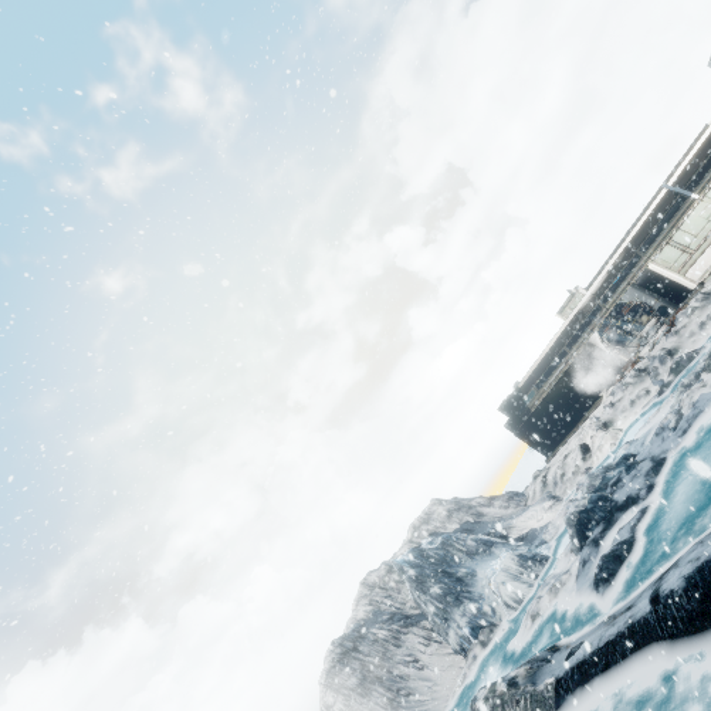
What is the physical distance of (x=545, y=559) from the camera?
2074 cm

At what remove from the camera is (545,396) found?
108 feet

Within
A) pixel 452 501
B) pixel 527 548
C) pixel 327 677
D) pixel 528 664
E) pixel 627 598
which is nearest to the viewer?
pixel 627 598

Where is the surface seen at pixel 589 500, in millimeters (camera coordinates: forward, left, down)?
(18087, -8977, 5653)

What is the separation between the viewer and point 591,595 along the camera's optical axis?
1444 cm

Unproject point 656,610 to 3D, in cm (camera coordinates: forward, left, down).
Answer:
(1016, -646, 556)

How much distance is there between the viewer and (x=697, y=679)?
27.9 ft

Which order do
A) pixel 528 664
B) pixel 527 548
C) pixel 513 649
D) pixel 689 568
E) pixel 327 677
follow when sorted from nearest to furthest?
1. pixel 689 568
2. pixel 528 664
3. pixel 513 649
4. pixel 327 677
5. pixel 527 548

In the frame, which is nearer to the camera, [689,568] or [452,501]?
[689,568]

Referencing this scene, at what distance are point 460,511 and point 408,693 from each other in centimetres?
1268

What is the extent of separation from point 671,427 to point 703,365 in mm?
3484

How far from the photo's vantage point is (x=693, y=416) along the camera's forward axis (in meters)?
17.0

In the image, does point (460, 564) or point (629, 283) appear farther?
point (629, 283)

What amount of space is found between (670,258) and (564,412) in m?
11.3

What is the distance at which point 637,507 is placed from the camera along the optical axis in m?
16.0

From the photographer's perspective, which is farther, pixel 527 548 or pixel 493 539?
pixel 493 539

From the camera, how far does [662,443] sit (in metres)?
17.9

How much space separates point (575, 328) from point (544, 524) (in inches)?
559

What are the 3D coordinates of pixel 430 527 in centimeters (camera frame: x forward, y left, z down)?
(3198, -519, 1214)

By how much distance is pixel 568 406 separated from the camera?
106 ft

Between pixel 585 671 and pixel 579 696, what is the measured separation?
55 centimetres

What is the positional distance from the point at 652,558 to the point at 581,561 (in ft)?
11.9

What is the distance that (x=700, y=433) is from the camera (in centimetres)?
1601
